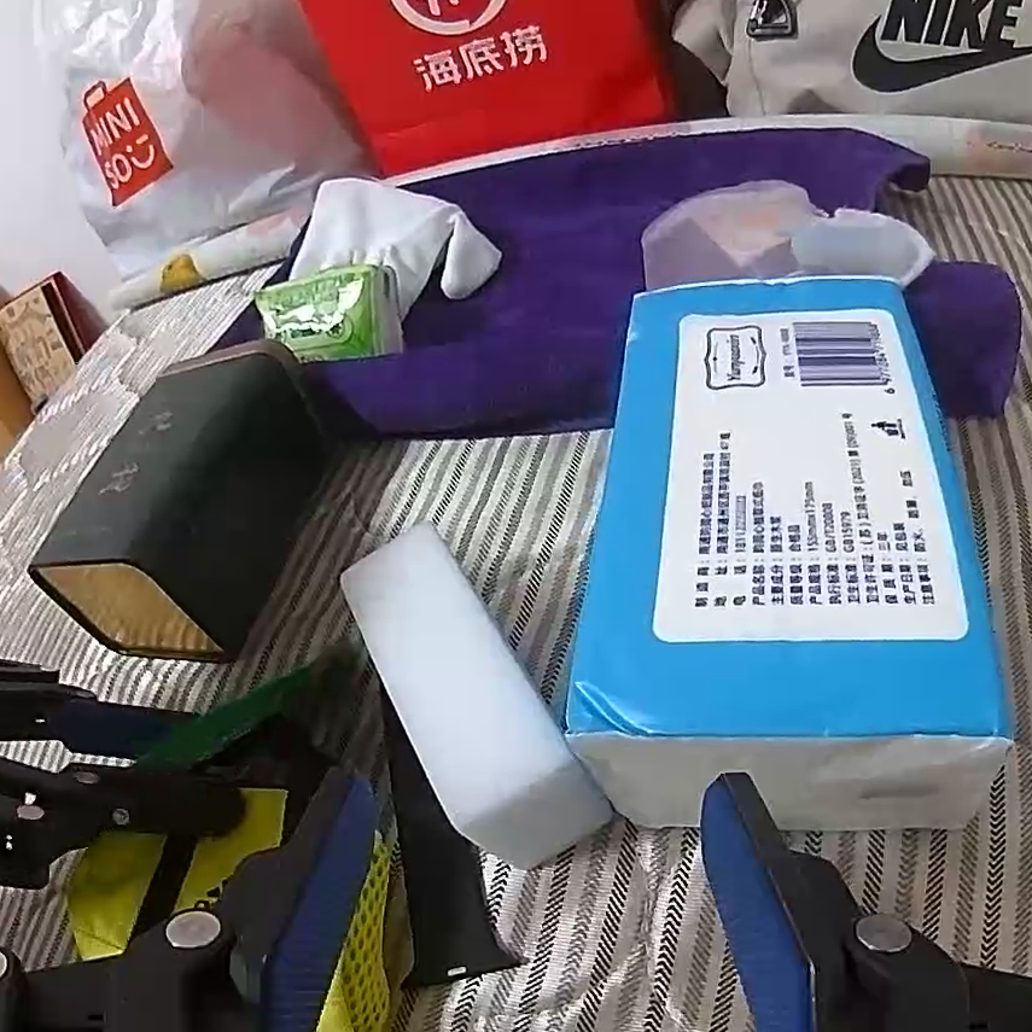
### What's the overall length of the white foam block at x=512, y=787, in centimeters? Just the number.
9.0

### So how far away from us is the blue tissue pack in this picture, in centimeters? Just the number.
14.1

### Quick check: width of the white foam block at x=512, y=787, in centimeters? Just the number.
3.0

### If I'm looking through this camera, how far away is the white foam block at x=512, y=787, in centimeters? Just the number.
15.0

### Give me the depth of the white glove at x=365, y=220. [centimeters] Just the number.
36.4

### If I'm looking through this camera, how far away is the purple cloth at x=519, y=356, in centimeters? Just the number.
26.5

